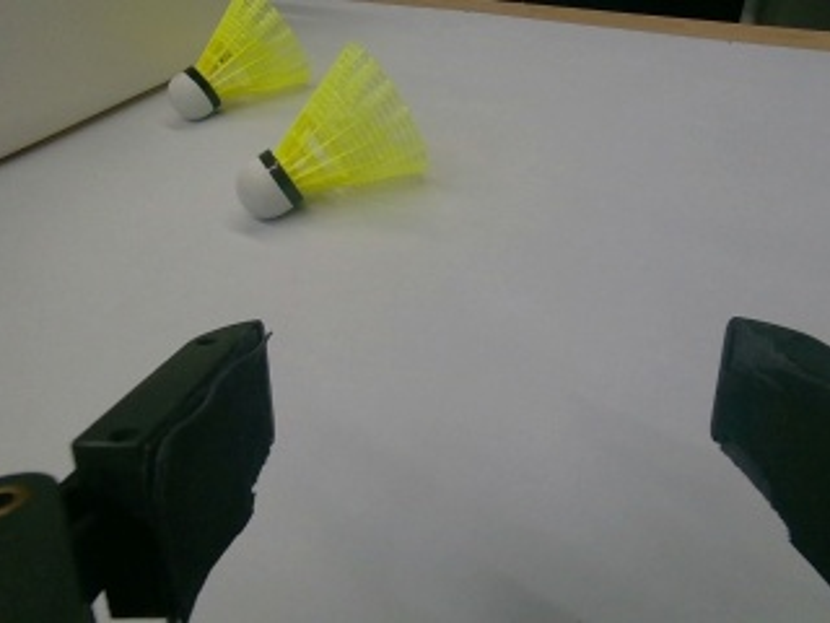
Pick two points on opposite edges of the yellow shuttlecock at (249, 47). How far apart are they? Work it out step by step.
Physical size ≈ 6.6 cm
Edge pixels: (185, 70), (290, 34)
Apparent size = √((290 − 185)² + (70 − 34)²) = 111 px
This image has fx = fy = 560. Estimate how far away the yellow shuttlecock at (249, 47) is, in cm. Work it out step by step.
Depth = focal length × physical size ÷ apparent size = 560 × 6.6 ÷ 111 = 33.3 cm
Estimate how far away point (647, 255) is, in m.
0.218
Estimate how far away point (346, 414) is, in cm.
17.5
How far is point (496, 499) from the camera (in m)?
0.150
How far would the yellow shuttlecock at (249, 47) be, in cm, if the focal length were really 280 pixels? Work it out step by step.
Depth = focal length × physical size ÷ apparent size = 280 × 6.6 ÷ 111 = 16.6 cm
